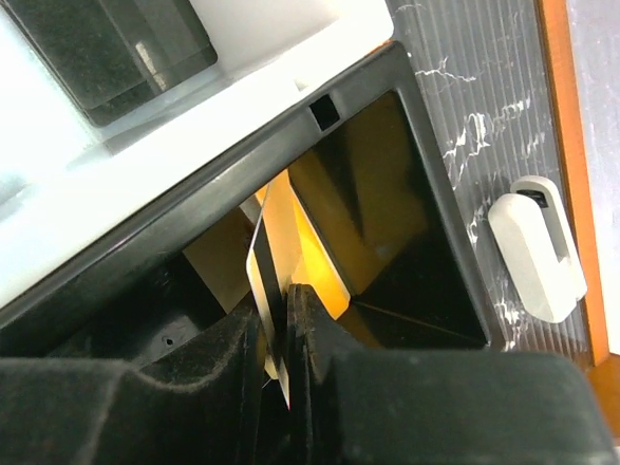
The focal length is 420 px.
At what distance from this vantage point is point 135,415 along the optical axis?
41mm

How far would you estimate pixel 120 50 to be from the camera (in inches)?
5.46

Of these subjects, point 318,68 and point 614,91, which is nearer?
point 318,68

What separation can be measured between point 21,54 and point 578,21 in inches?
15.00

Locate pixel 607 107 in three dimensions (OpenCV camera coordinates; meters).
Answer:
(0.263, -0.111, 0.372)

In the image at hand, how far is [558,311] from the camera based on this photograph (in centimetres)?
28.8

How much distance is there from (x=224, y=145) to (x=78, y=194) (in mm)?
29

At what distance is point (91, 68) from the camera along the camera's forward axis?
13.4 centimetres

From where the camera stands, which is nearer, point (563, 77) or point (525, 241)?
point (525, 241)

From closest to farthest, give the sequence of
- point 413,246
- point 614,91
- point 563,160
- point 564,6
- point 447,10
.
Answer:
point 413,246 < point 447,10 < point 564,6 < point 563,160 < point 614,91

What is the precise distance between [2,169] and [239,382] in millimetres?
98

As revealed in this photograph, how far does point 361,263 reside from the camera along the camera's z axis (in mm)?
181

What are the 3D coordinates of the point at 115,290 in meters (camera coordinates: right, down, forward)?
(-0.035, 0.010, 0.074)

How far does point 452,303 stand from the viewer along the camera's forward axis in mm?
153

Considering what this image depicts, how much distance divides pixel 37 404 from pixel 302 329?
7.1 cm

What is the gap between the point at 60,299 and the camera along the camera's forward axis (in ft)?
0.225

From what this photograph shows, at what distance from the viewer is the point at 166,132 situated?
0.078 meters

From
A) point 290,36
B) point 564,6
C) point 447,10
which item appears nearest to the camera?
point 290,36

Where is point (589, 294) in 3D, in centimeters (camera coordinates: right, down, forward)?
(23.7, 5.2, 35.2)

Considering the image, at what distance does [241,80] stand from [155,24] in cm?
8.1

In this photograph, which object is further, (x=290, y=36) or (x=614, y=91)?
(x=614, y=91)

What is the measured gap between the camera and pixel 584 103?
0.352 m

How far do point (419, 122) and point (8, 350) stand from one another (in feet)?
0.359
